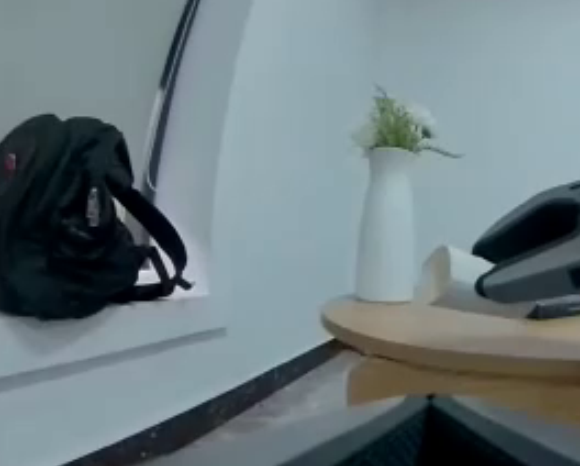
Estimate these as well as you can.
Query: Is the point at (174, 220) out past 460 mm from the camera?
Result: yes
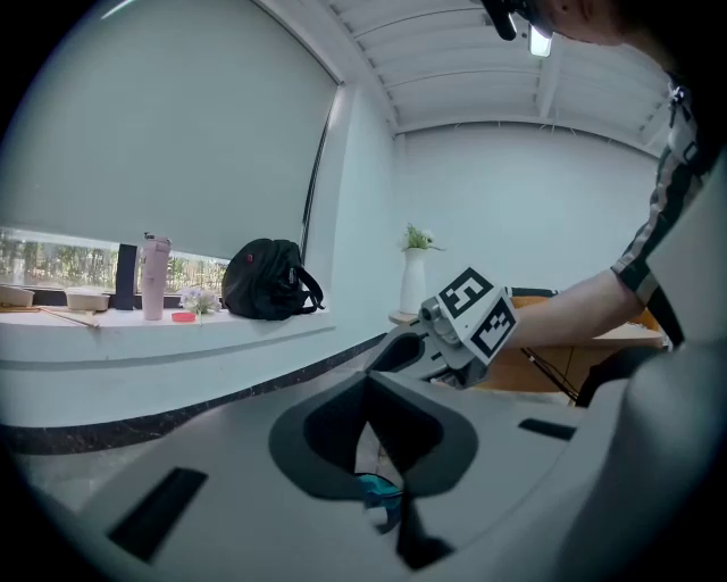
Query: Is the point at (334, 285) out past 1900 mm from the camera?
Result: no
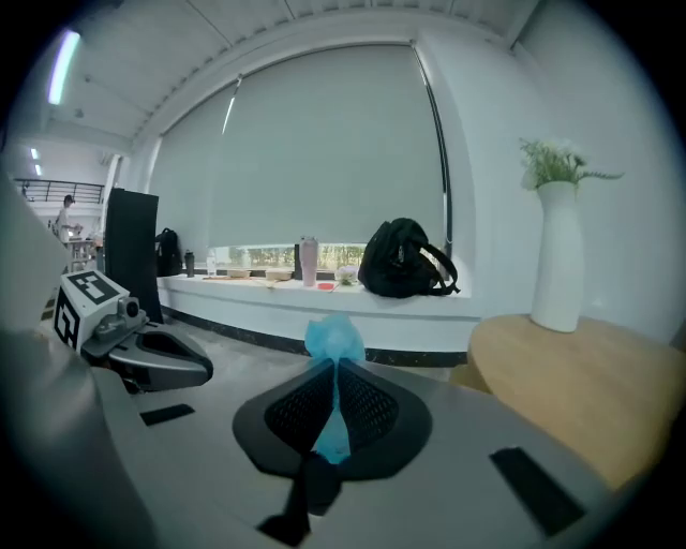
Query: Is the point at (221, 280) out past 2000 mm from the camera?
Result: no
